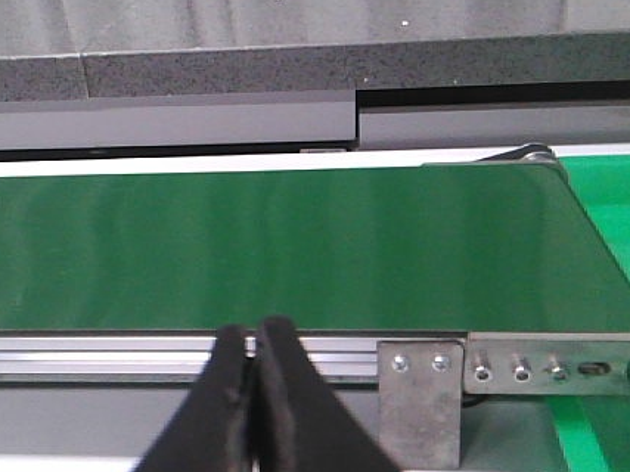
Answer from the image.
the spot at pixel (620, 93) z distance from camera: 598 millimeters
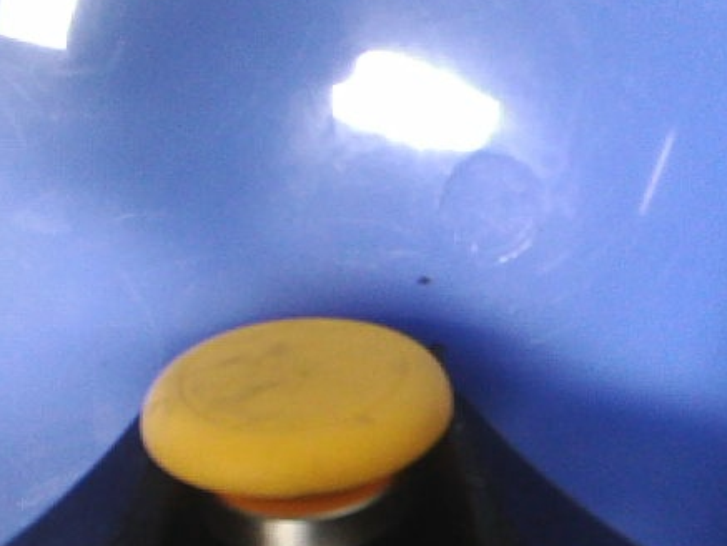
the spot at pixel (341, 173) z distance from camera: 119 millimeters
